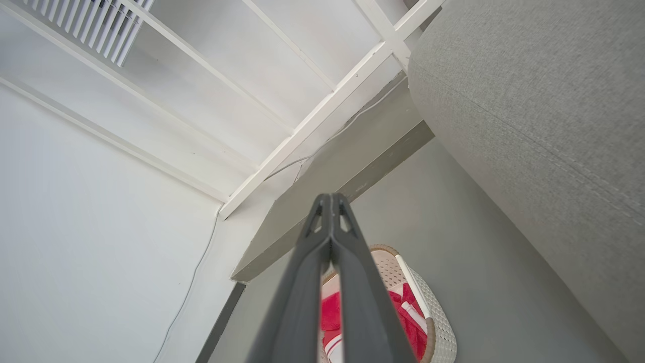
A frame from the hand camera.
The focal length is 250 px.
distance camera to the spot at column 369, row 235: 26.8 in.
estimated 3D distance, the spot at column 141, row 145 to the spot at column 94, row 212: 10.0 in.
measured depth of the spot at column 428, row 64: 13.3 in.
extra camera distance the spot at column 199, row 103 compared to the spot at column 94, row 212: 7.0 in.
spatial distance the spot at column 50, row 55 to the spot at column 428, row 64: 41.1 in.
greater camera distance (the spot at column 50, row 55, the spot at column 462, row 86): The spot at column 50, row 55.
